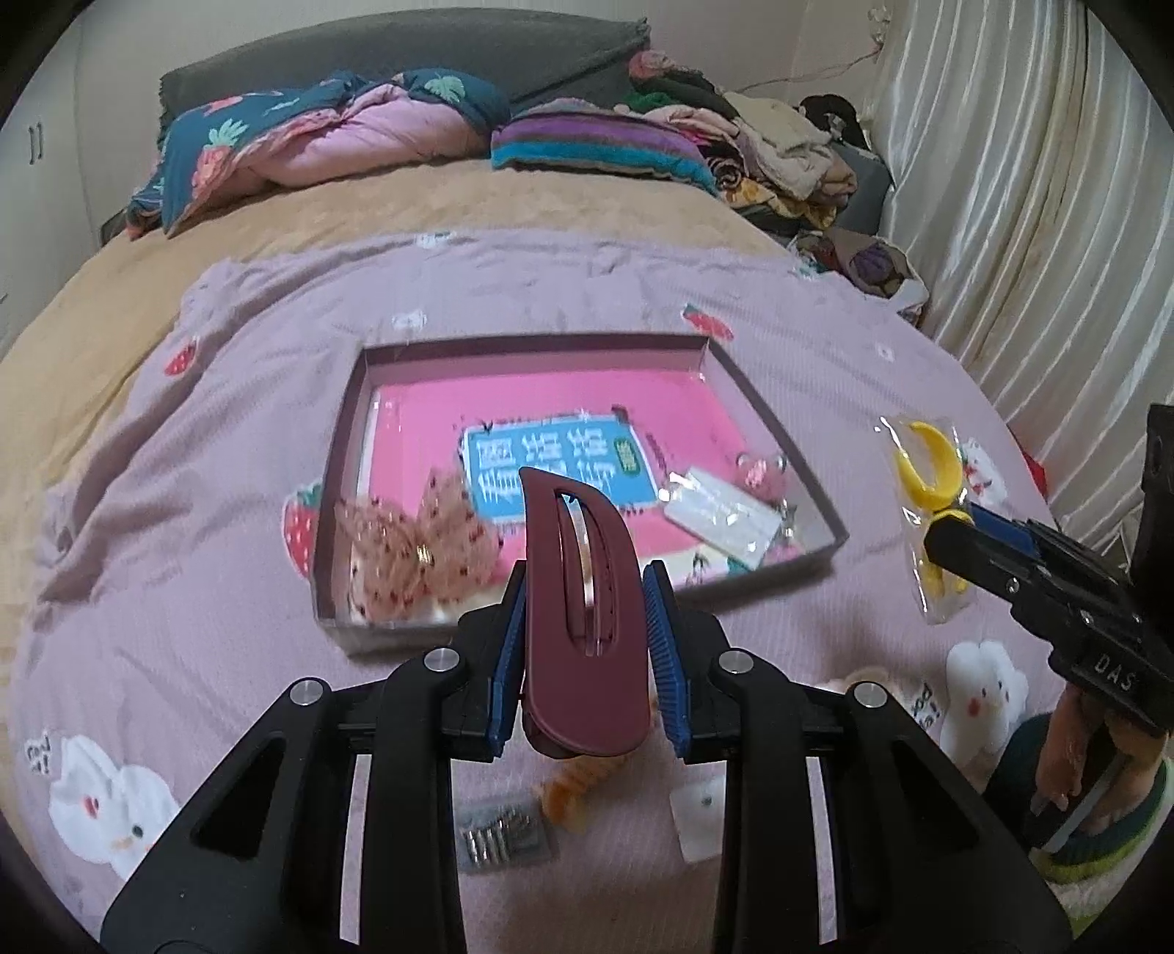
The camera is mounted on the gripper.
1. Order the open box and the orange clip seen at 579,789 by distance to the camera: which is closest? Answer in a sentence.
The closer one is the orange clip.
2. between the maroon hair clip seen at 582,616 and the white card which is further from camera
Answer in a sentence.
My answer is the white card.
3. In this image, is the white card narrower than 3 cm? Return a boolean.
false
4. Range to the small pink trinket? Roughly is fine. Tell me briefly.
Depth: 29 cm.
5. what's the real distance the orange clip seen at 579,789 to the lilac strawberry-print blanket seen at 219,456
Roughly is fine. Tell me briefly.
Around 32 cm, point to point.
